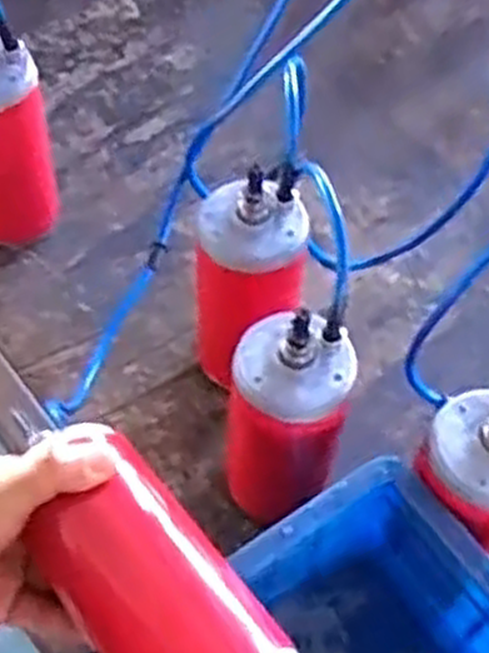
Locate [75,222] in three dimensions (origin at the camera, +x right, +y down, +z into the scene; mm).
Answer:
(-149, -92, 816)

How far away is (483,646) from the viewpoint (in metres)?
0.546

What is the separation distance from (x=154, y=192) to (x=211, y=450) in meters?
0.271

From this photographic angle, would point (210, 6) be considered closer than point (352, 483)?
No

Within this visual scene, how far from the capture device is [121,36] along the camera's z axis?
960 millimetres

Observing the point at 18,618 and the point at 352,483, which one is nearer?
the point at 18,618

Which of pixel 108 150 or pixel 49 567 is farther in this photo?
pixel 108 150

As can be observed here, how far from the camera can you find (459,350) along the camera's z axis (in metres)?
0.781

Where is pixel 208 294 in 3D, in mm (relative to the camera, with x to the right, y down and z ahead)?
(-30, -26, 771)

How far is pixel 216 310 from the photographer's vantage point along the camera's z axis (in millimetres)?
765

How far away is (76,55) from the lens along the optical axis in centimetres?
94.1

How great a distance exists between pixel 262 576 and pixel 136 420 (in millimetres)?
232

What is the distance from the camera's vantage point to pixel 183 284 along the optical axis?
0.792 metres

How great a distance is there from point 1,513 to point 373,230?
50.0 centimetres

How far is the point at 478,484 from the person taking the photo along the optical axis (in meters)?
0.517

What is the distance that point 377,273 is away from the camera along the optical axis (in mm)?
811

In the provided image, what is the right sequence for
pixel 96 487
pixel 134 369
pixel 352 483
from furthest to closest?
1. pixel 134 369
2. pixel 352 483
3. pixel 96 487

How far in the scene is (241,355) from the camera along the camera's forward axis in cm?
55.5

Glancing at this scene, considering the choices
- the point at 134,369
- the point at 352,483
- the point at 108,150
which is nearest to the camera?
the point at 352,483

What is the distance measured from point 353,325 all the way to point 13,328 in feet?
0.925

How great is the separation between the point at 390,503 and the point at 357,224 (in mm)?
349

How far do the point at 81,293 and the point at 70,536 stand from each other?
1.151 feet

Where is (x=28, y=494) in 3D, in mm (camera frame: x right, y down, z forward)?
(-105, 81, 439)
